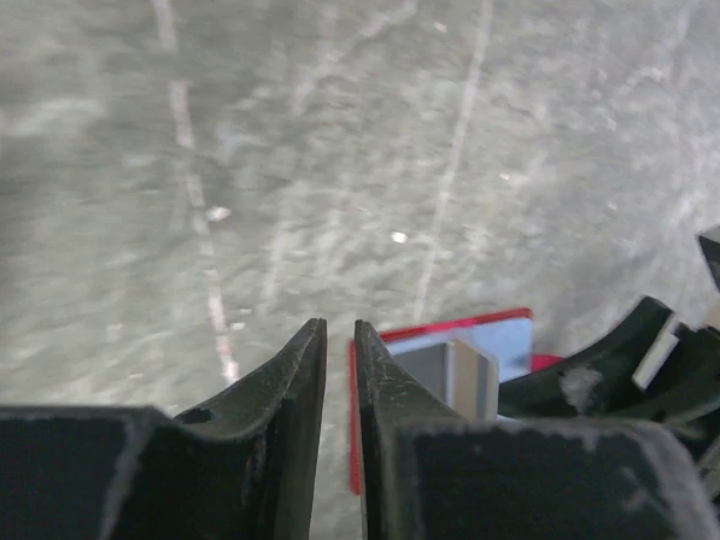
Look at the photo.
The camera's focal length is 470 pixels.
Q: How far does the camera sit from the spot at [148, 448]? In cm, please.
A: The spot at [148, 448] sits about 3.5 cm away.
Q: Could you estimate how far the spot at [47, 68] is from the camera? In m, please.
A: It's about 0.194 m away.
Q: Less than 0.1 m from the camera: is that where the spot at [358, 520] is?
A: No
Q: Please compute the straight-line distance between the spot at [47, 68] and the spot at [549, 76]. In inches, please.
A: It comes to 12.2 in.
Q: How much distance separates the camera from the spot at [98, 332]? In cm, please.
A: Its depth is about 21.8 cm.
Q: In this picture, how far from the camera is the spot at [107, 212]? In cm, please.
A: 21.3 cm.
